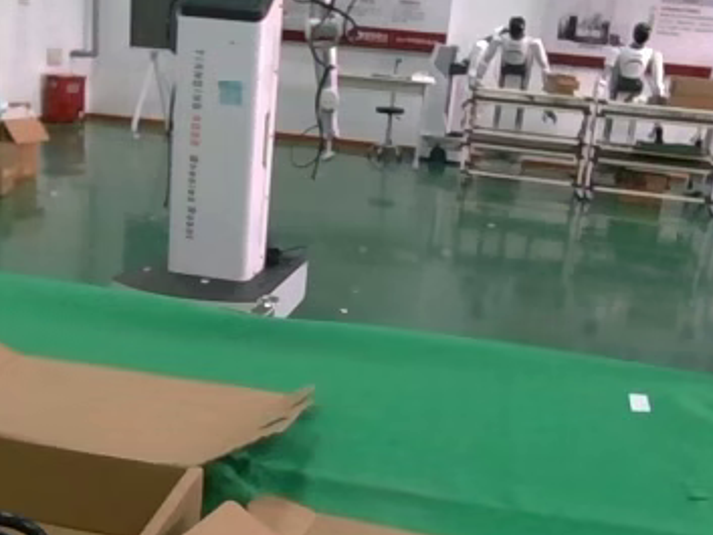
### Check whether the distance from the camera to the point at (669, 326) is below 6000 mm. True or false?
True

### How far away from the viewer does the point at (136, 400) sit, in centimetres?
61.0 cm

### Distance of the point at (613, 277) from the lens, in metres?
3.972 m

